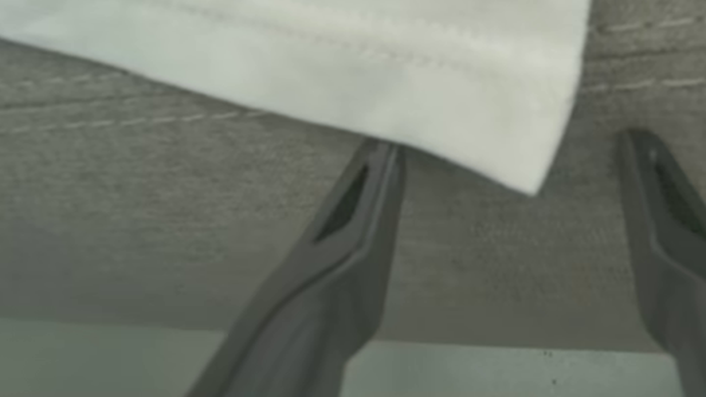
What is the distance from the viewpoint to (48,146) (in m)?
0.14

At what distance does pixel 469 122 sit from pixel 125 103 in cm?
6.3

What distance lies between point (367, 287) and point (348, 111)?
1.02 inches

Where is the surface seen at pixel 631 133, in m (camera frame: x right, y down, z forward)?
(0.037, -0.008, 0.085)

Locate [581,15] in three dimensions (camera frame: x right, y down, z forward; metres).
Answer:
(0.028, -0.022, 0.077)

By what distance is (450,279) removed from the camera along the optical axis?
0.13 metres

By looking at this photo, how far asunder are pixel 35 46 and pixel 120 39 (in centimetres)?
2.0

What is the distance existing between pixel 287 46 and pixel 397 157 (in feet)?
0.07

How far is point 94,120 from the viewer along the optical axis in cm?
12.7

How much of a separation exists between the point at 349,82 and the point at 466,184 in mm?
26

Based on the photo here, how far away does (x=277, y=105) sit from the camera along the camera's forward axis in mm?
103

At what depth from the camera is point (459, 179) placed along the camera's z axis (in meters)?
0.10

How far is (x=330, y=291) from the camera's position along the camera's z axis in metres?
0.08

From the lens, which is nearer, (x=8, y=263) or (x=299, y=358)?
(x=299, y=358)

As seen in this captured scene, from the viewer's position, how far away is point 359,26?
0.09 meters

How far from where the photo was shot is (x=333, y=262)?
83mm

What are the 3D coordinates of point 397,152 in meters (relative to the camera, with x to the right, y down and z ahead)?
(0.007, -0.007, 0.098)

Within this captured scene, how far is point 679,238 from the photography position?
0.08m

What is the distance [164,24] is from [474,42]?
0.163ft
